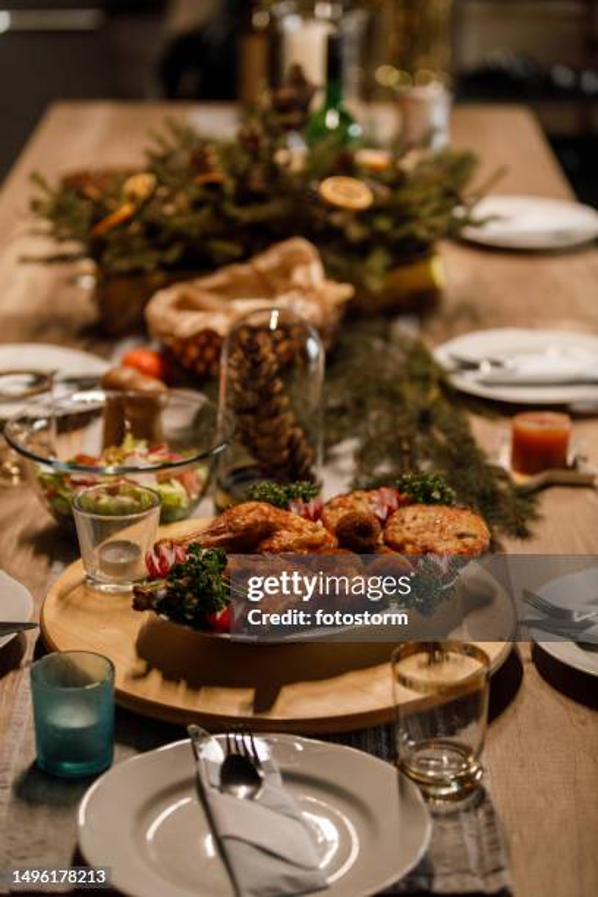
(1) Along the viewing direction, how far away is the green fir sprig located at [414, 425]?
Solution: approx. 7.7 feet
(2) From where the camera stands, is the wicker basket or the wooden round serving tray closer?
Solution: the wooden round serving tray
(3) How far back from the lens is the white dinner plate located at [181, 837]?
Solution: approx. 5.3 feet
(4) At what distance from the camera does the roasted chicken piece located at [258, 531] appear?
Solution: approx. 6.1 feet
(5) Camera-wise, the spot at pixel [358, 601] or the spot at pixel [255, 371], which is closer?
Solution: the spot at pixel [358, 601]
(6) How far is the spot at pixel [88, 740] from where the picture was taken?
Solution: approx. 5.5 feet
